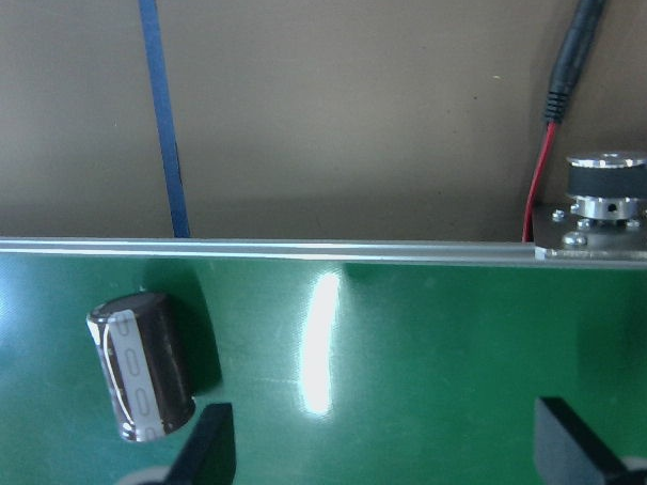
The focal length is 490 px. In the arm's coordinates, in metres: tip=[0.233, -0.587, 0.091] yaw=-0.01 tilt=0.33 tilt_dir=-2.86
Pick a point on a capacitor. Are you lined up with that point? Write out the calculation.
Capacitor: pixel (131, 327)
Spot straight below the gripper: (396, 377)
Error right in the image ≈ -0.096 m
Error up in the image ≈ 0.019 m
Image right, in the arm's axes = (cos(yaw), sin(yaw)) = (cos(-0.01), sin(-0.01)) = (1.000, -0.010)
Image up, in the arm's axes = (-sin(yaw), cos(yaw)) = (0.010, 1.000)
Move = error right · image right + error up · image up = -0.096 · (1.000, -0.010) + 0.019 · (0.010, 1.000) = (-0.096, 0.020) m
New position = tip + move = (0.233, -0.587) + (-0.096, 0.020) = (0.137, -0.567) m
Length of the move = √((-0.096)² + 0.020²) = 0.098 m
Lined up (within 0.02 m)? 0.098 ≥ 0.02, so no
